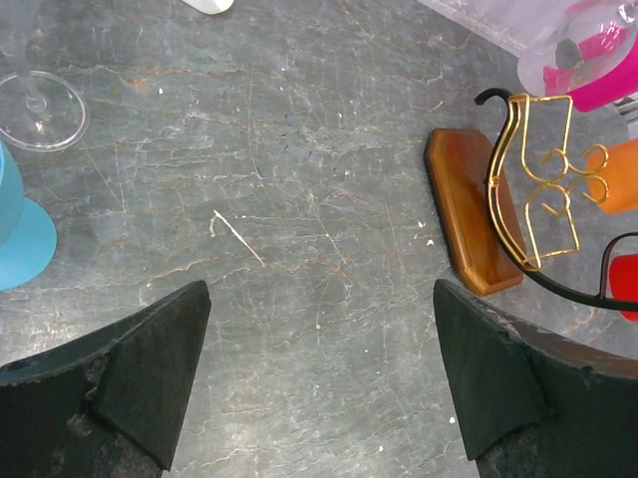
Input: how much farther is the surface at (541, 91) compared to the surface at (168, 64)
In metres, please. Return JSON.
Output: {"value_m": 0.092}
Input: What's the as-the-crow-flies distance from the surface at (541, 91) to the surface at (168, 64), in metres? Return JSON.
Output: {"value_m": 0.415}
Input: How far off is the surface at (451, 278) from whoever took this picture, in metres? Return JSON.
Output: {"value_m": 0.471}
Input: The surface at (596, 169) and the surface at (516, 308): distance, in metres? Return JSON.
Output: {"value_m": 0.198}
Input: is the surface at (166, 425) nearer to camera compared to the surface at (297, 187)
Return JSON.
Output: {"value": true}
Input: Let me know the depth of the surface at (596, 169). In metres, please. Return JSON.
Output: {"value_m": 0.470}
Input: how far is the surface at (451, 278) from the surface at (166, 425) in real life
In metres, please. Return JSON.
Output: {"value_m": 0.411}
